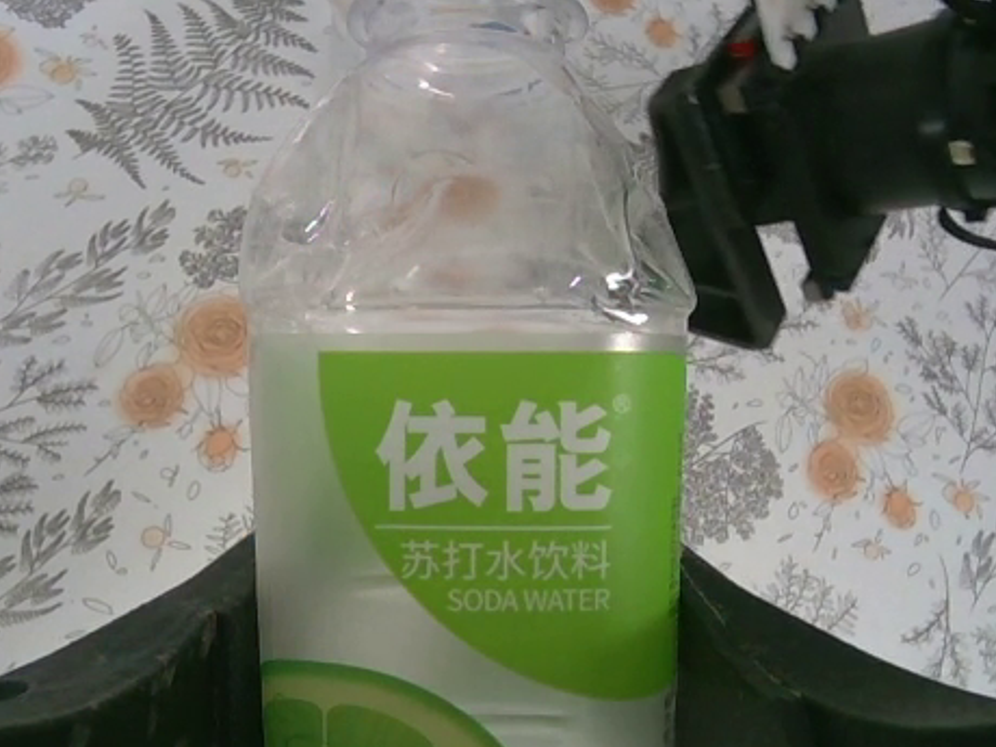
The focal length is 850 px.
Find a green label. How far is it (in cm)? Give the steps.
Pixel: (507, 479)
Endpoints: (362, 526), (676, 526)
Apparent size = 676 - 362 = 314 px
Real size ≈ 3.7 cm
Depth = focal length · real size / apparent size = 850 · 3.7 / 314 = 10.0 cm
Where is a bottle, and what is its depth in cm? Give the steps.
Pixel: (470, 295)
Endpoints: (252, 424), (683, 424)
Apparent size = 683 - 252 = 431 px
Real size ≈ 5.1 cm
Depth = focal length · real size / apparent size = 850 · 5.1 / 431 = 10.1 cm
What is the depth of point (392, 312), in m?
0.094
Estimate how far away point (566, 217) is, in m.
0.097
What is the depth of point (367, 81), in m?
0.105
